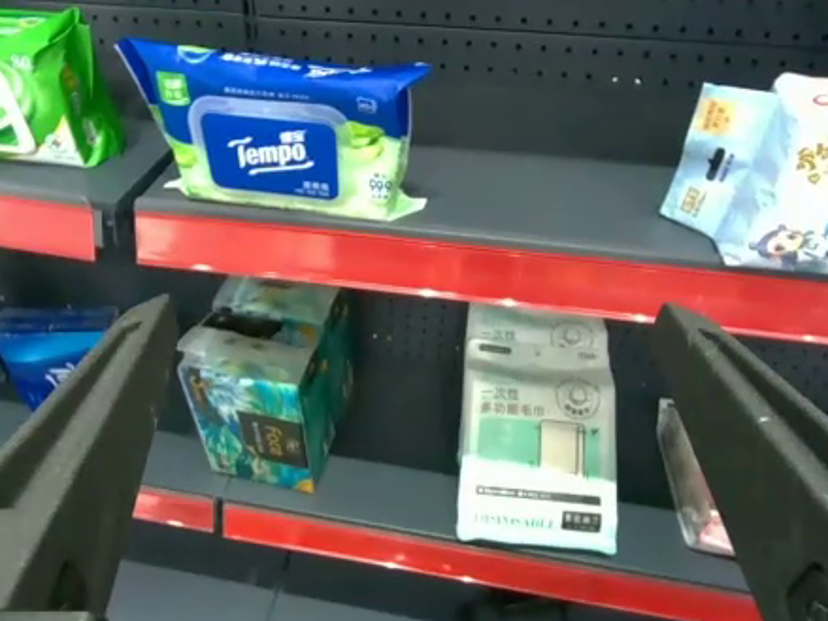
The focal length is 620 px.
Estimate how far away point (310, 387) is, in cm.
63.9
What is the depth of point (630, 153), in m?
0.523
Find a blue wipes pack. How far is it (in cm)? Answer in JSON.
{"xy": [287, 131], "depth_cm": 40.2}
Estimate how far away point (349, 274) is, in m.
0.442
